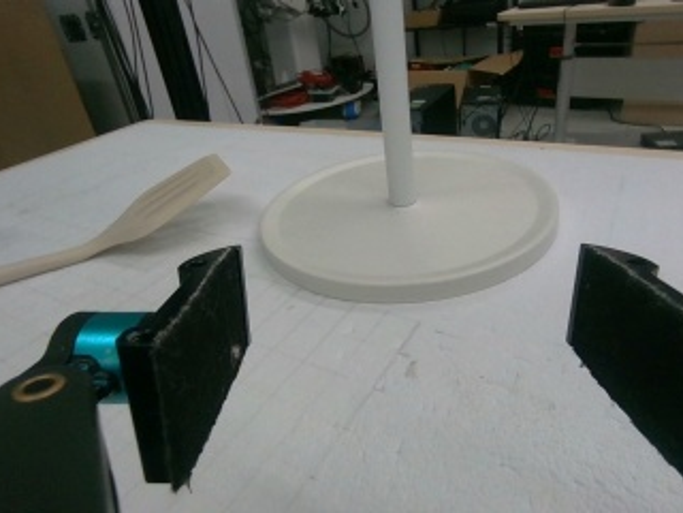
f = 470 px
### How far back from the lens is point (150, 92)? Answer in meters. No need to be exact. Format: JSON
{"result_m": 1.48}

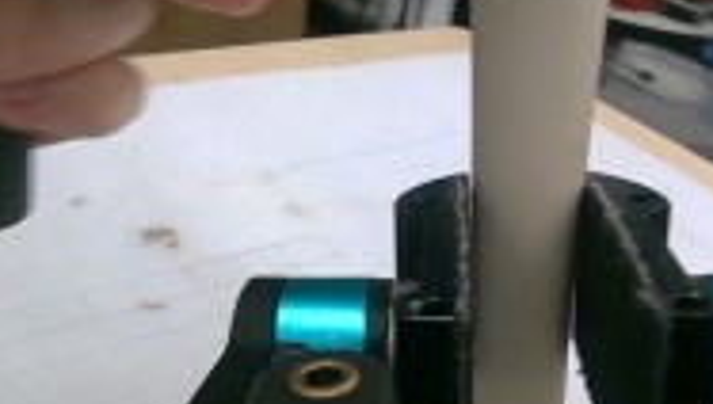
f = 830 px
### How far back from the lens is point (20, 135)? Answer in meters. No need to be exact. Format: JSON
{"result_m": 0.16}

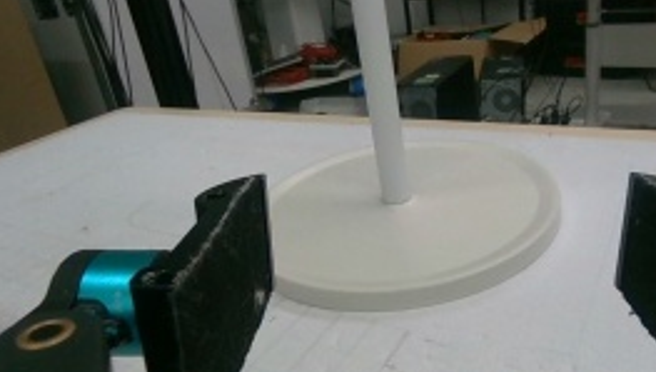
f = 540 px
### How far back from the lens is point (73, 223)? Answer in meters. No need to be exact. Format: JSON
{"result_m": 0.45}

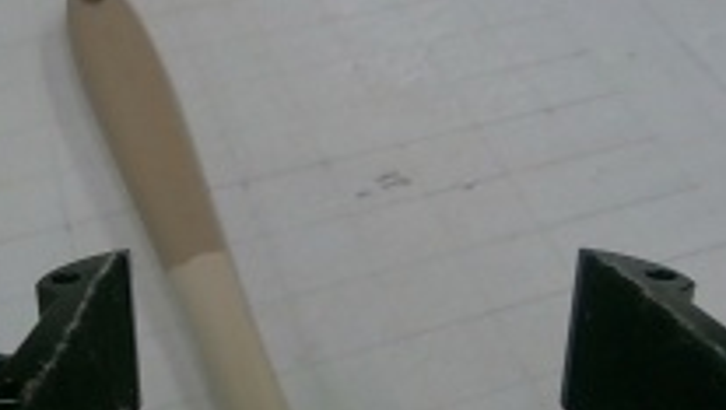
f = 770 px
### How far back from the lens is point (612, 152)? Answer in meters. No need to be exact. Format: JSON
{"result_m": 0.23}

